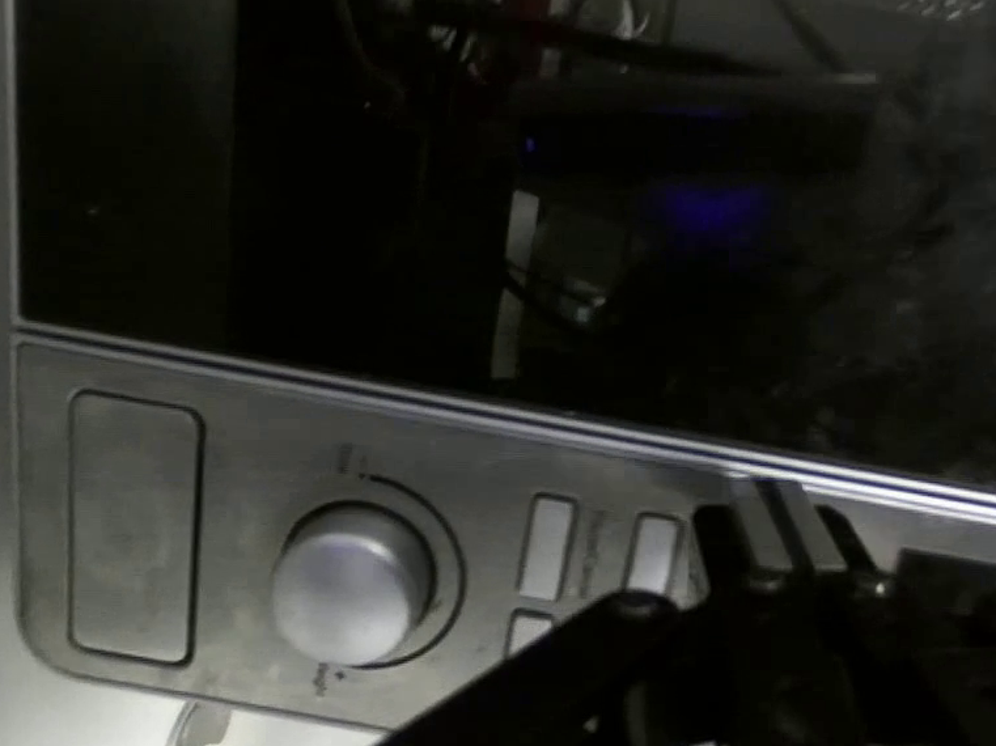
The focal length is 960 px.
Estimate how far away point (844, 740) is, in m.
0.09
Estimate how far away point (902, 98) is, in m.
0.17
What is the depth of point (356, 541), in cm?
19.3
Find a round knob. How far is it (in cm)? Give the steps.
Pixel: (356, 568)
Endpoints: (309, 656), (391, 515)
Apparent size = √((391 − 309)² + (656 − 515)²) = 163 px
Physical size ≈ 3.4 cm
Depth = focal length × physical size / apparent size = 960 × 3.4 / 163 = 20.0 cm
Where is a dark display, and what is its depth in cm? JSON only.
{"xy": [787, 204], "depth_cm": 17.8}
